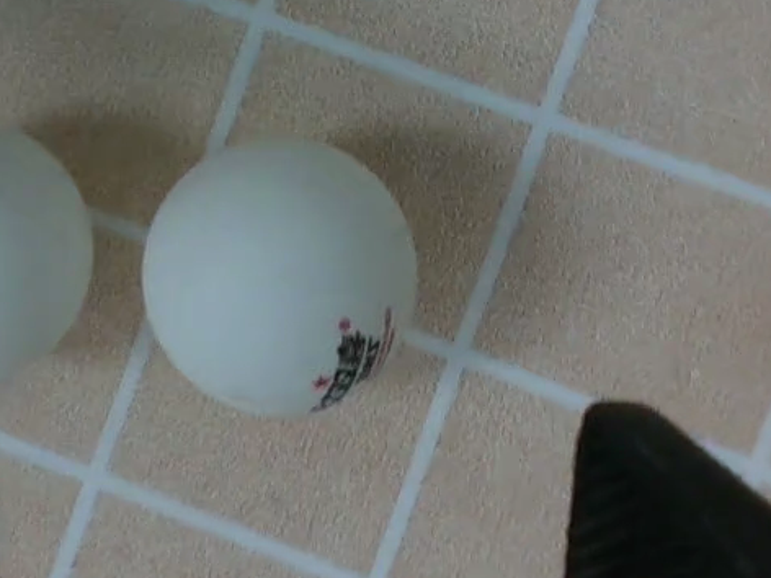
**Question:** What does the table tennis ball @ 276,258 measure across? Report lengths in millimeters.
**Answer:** 38 millimetres

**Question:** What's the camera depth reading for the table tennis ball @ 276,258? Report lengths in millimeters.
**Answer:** 198 millimetres

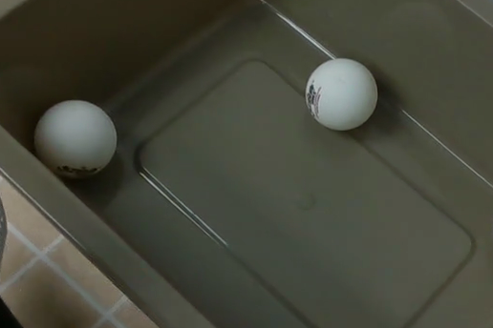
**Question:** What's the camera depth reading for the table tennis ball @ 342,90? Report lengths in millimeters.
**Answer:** 469 millimetres

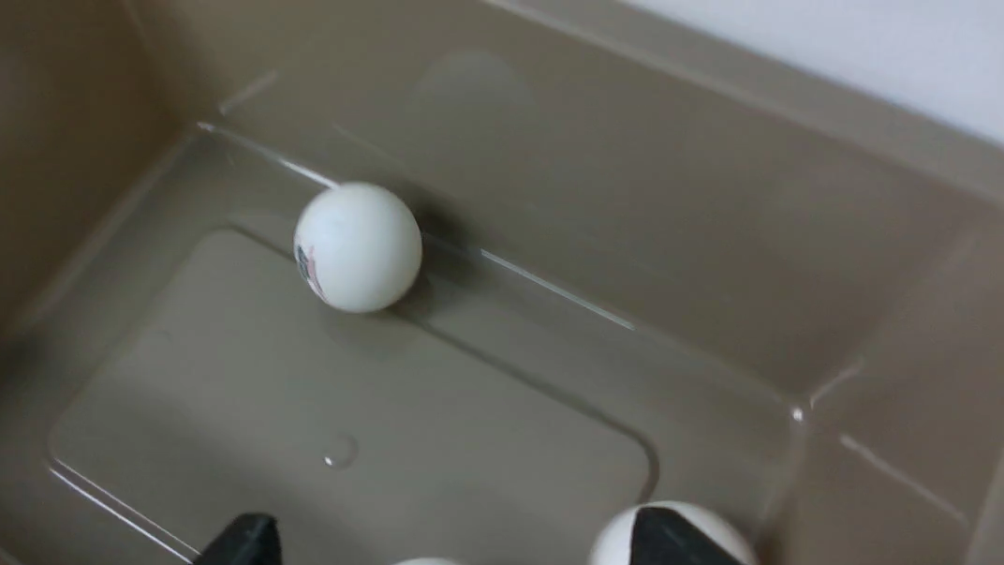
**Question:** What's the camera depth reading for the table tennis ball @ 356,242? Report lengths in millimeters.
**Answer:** 256 millimetres

